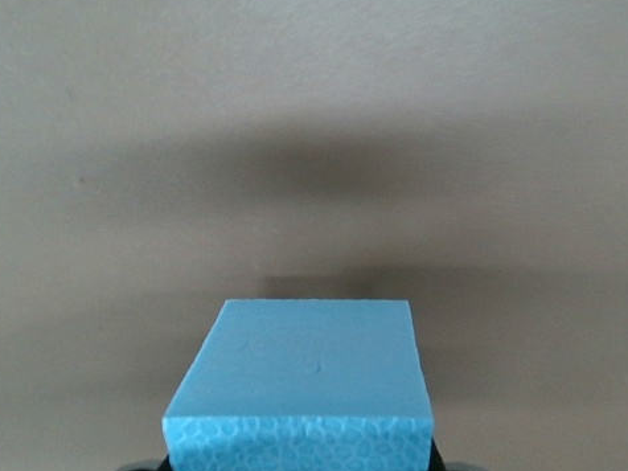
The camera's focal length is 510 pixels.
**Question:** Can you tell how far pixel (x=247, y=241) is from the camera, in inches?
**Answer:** around 7 in

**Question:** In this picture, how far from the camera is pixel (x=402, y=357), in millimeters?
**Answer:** around 134 mm

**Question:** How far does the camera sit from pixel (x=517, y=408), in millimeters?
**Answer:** around 200 mm

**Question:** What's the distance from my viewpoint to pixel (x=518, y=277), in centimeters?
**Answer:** around 18 cm

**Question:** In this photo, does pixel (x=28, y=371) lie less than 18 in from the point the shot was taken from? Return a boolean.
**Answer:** true

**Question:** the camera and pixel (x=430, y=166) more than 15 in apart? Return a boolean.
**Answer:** false

